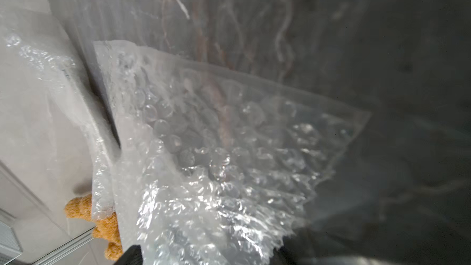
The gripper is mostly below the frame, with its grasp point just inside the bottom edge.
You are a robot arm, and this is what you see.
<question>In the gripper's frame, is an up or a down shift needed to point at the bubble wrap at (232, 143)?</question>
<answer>up</answer>
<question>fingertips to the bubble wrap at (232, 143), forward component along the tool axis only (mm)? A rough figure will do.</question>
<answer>19</answer>
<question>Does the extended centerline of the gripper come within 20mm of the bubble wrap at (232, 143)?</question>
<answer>no</answer>
